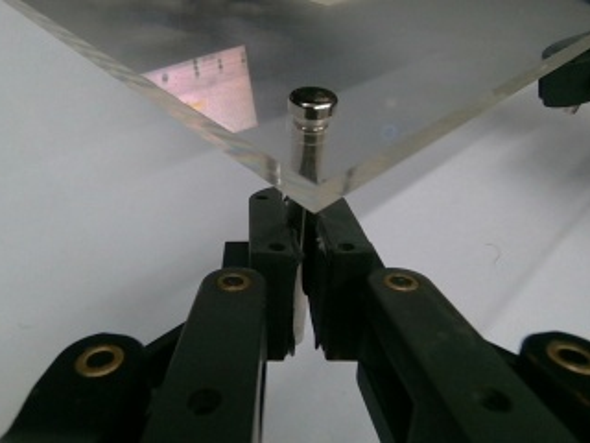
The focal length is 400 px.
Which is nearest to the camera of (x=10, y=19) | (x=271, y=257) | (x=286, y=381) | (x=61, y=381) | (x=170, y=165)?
(x=61, y=381)

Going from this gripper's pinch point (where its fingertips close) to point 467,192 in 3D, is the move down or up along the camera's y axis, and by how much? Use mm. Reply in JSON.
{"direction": "up", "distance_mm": 23}

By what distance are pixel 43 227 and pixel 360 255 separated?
0.408 feet

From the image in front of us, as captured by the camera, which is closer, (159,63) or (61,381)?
(61,381)

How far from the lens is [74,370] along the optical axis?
0.180 feet

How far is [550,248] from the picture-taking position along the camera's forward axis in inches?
8.25

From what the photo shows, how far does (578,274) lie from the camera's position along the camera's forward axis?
20.3 centimetres

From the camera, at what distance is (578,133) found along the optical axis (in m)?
0.28

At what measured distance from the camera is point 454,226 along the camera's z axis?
200mm

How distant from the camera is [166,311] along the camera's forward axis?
0.14m

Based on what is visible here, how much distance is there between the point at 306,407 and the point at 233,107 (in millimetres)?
143

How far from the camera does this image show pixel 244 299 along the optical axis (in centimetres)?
6.9

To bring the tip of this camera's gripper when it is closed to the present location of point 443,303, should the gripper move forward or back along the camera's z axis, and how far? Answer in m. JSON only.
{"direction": "back", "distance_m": 0.044}

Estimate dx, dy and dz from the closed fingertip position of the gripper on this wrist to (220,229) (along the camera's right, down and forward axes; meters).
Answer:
(-0.033, -0.004, 0.050)

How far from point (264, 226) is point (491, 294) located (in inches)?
5.22

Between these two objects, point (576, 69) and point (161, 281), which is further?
point (576, 69)

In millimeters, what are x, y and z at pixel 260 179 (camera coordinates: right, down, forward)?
(-16, -19, 185)

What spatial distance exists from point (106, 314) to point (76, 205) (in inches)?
1.92

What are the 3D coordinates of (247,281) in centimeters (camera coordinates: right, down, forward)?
(-0.9, 1.1, 7.4)

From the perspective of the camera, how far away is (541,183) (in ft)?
0.79

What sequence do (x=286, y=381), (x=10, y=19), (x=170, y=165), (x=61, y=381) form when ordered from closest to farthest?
(x=61, y=381)
(x=286, y=381)
(x=170, y=165)
(x=10, y=19)

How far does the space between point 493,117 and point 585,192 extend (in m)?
0.07

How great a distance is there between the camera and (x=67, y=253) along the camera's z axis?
5.53 inches

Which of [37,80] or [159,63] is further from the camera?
[159,63]

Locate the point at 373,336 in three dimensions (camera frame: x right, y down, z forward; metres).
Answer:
(0.015, 0.022, 0.078)

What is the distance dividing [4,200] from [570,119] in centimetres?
34.6

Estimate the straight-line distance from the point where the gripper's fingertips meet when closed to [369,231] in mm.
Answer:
77
